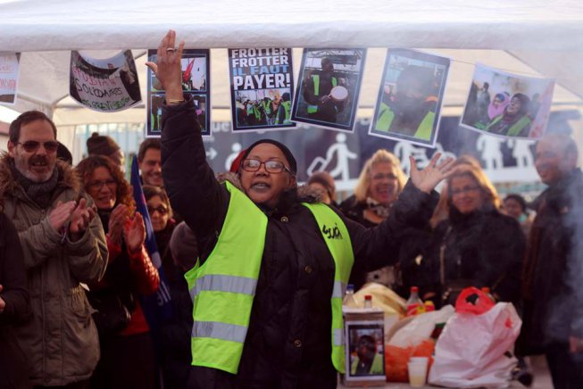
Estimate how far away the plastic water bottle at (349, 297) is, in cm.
533.2
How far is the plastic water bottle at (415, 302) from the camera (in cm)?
568.0
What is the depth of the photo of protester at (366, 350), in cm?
490.2
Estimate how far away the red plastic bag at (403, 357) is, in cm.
517.2
